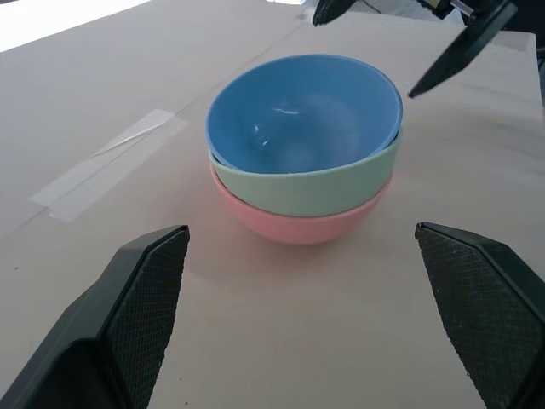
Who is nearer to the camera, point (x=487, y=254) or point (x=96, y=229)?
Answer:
point (x=487, y=254)
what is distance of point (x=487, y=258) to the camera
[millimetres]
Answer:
71
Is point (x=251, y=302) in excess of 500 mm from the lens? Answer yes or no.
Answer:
no
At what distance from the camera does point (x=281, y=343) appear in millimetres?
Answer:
203
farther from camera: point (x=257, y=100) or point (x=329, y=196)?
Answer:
point (x=257, y=100)
